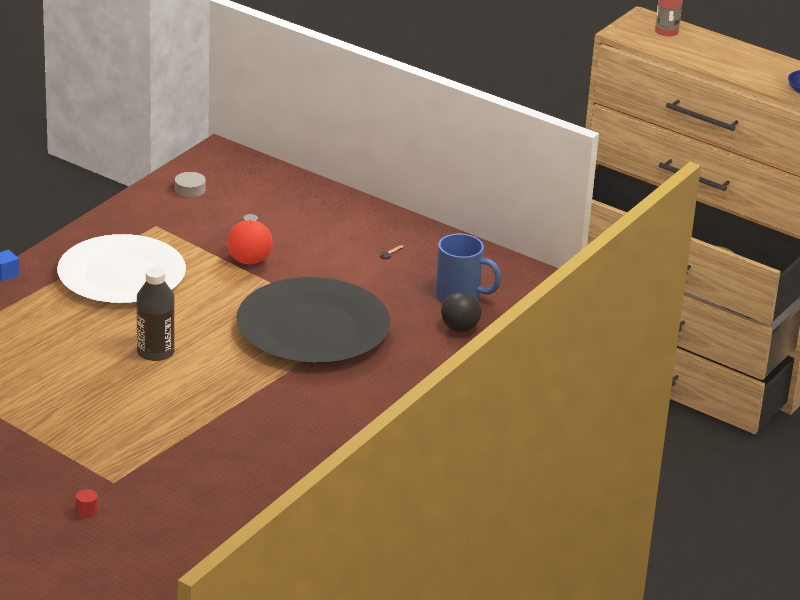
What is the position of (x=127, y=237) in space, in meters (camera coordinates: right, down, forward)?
(-0.454, -0.104, 4.139)

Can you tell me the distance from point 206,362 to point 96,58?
2295 millimetres

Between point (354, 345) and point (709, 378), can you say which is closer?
point (354, 345)

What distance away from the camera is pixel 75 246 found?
4105 mm

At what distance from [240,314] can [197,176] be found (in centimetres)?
43.9

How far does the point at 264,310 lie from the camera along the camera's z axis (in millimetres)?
3983

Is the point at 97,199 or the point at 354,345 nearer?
the point at 354,345

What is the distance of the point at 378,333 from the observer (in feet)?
12.89

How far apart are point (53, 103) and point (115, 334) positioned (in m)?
2.35

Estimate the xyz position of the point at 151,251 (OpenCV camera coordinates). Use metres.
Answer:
(-0.412, -0.080, 4.113)

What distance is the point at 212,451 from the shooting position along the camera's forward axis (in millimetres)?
3677

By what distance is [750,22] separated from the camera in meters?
7.09

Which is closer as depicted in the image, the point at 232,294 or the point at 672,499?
the point at 232,294

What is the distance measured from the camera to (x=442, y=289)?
4031mm

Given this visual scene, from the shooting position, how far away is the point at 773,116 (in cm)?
514.9

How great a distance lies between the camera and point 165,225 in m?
4.20

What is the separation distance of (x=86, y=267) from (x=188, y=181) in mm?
304
